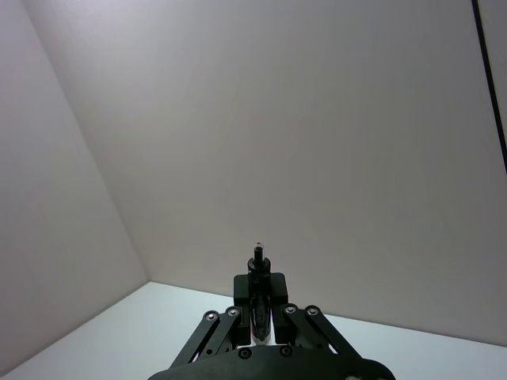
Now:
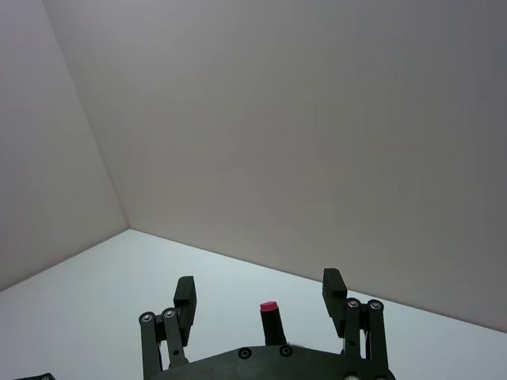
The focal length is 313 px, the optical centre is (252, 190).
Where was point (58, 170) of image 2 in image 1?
[84, 235]
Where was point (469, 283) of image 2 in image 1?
[441, 297]
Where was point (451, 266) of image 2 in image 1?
[425, 284]
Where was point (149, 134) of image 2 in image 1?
[161, 196]
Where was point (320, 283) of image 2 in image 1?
hidden
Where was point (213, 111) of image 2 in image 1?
[214, 173]
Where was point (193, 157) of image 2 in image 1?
[201, 213]
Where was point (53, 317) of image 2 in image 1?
[89, 371]
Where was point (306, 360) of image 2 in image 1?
on the gripper
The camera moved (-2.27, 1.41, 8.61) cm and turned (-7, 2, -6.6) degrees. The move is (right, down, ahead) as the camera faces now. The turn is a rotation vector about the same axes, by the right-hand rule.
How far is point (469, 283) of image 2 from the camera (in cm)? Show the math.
Same point in image 1: (441, 297)
Lens distortion: small
Without the rotation = (441, 297) rotated by (7, -2, 6.6) degrees = (409, 273)
Parallax in x = 409 - 469 = -60 px
Pixels from centre = 409 - 252 = 157 px
Depth = (focal length * move right - pixels from centre * move ahead) / parallax = (313 * (-2.27) - 157 * 8.61) / (-60) = (-710.51 - 1351.77) / (-60) = -2062.28 / (-60) = 34.4 cm
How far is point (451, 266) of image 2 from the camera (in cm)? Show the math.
Same point in image 1: (425, 284)
Lens distortion: small
Without the rotation = (425, 284) rotated by (7, -2, 6.6) degrees = (397, 260)
Parallax in x = 397 - 451 = -54 px
Pixels from centre = 397 - 252 = 145 px
Depth = (focal length * move right - pixels from centre * move ahead) / parallax = (313 * (-2.27) - 145 * 8.61) / (-54) = (-710.51 - 1248.45) / (-54) = -1958.96 / (-54) = 36.3 cm
